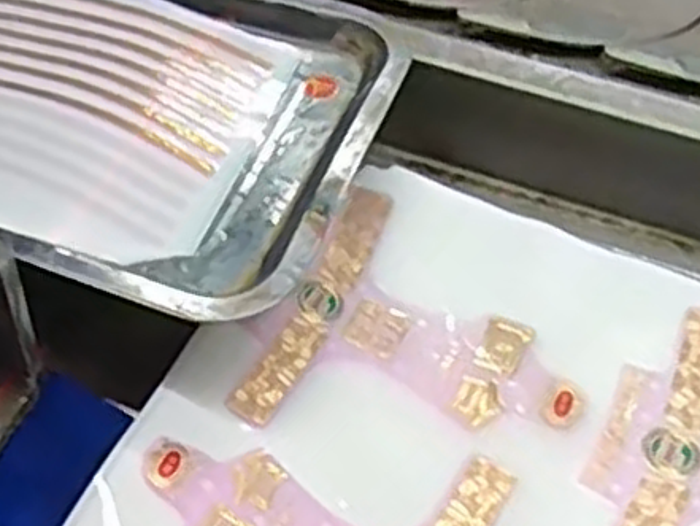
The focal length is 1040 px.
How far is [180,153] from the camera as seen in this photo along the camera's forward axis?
0.468 m

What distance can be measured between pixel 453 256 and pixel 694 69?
0.567ft

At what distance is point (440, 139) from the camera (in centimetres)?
63.2

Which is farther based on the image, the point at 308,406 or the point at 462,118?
the point at 462,118

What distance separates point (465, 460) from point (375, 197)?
0.141 m

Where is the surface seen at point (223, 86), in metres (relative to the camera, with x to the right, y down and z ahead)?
(-0.063, -0.085, 0.504)

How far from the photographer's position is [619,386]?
18.13 inches

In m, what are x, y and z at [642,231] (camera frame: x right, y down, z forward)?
(0.148, -0.016, 0.578)

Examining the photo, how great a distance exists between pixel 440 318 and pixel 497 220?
7.1 centimetres

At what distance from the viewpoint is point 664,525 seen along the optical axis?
42.5 cm

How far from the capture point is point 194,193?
456mm

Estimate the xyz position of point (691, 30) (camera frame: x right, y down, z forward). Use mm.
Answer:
(174, -120, 590)

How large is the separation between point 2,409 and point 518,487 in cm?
21.3

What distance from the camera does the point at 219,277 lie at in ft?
1.397

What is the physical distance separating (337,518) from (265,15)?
25.9 cm

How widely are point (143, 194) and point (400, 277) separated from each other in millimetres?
122

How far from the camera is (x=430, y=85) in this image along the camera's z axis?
24.51 inches

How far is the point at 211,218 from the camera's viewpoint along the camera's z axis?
448mm

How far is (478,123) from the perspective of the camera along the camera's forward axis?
626 mm
